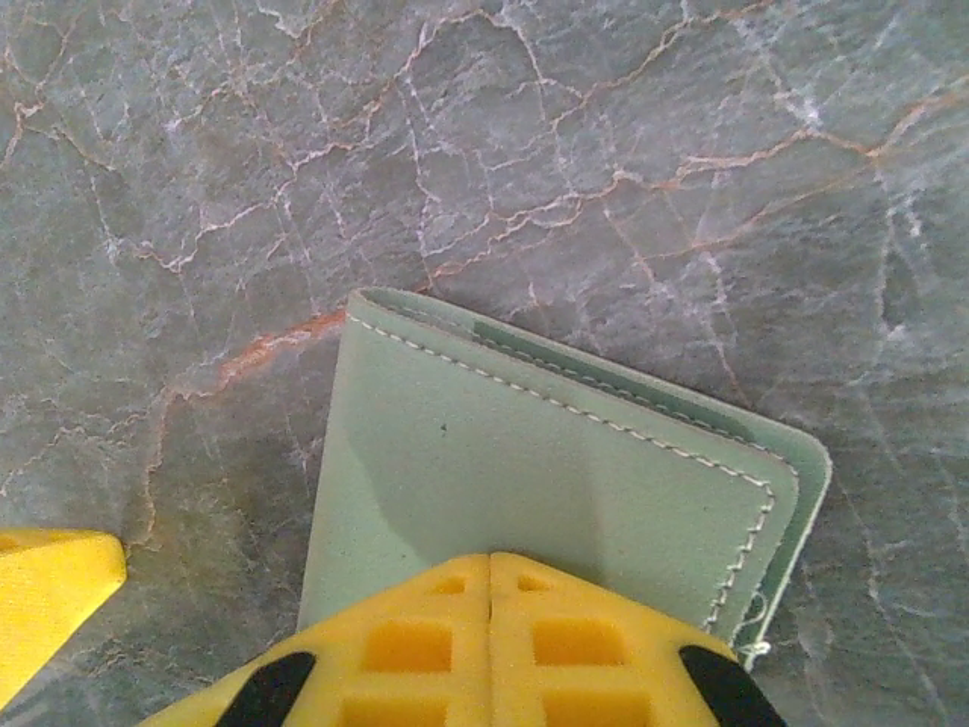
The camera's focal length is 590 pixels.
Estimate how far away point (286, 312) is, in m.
0.13
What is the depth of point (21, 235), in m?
0.17
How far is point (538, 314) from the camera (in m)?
0.10
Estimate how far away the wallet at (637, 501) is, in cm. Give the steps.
Actual size ≈ 8.0 cm
Edge pixels: (322, 455), (810, 527)
Size in the image = √((810 − 322)² + (527 − 455)²) = 493 px
Distance from the camera = focal length × actual size ÷ size in the image = 590 × 8.0 ÷ 493 = 9.6 cm
